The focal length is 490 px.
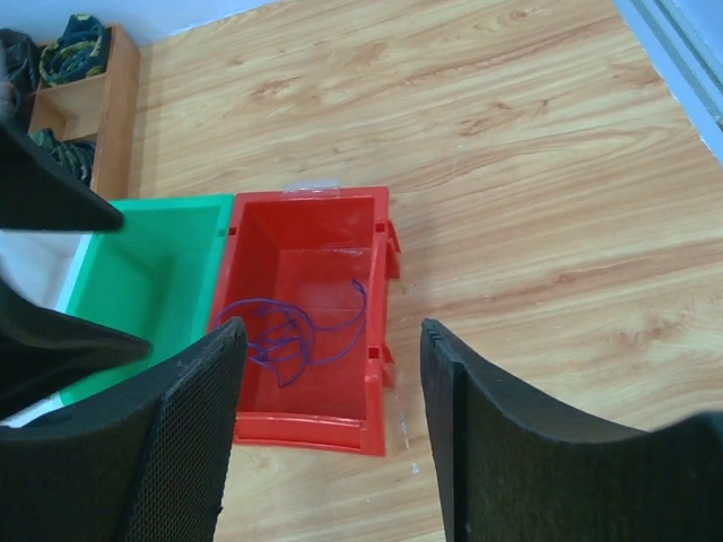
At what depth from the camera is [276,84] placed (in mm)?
532

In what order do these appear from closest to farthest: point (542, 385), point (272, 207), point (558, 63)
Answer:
point (542, 385) → point (272, 207) → point (558, 63)

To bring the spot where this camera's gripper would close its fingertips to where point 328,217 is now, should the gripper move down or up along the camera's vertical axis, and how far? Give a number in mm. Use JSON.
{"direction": "up", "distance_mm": 60}

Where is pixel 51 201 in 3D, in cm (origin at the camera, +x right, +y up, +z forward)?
(-16.3, 3.7, 25.1)

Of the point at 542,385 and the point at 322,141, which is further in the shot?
the point at 322,141

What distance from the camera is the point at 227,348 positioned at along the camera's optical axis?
0.122m

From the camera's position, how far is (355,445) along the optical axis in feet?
1.057

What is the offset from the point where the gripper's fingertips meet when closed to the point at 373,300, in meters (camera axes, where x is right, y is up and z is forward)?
(0.016, -0.001, 0.165)

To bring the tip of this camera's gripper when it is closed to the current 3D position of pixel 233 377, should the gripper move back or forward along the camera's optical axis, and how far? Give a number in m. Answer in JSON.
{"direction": "back", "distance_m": 0.021}

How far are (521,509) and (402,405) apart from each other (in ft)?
1.000

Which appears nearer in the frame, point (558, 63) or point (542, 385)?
point (542, 385)

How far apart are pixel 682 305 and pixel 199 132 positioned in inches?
18.77

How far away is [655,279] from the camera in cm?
36.0

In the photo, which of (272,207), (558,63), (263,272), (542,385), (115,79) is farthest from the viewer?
(115,79)

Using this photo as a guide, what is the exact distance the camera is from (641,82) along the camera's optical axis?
0.434 metres

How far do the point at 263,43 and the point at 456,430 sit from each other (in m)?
0.570

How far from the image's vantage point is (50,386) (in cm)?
21.5

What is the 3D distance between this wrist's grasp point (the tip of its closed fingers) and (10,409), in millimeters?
157

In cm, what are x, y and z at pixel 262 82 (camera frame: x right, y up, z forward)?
(-11.0, 20.9, 53.6)

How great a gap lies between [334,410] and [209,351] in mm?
268

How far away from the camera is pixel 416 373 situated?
0.367 meters

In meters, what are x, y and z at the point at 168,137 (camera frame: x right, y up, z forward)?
(-0.213, 0.148, 0.531)

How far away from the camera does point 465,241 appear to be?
1.327 feet

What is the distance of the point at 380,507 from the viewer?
0.333 meters

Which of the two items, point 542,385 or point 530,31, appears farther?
point 530,31

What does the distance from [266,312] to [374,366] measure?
138 millimetres

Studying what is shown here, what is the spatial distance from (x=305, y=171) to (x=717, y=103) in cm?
38.0
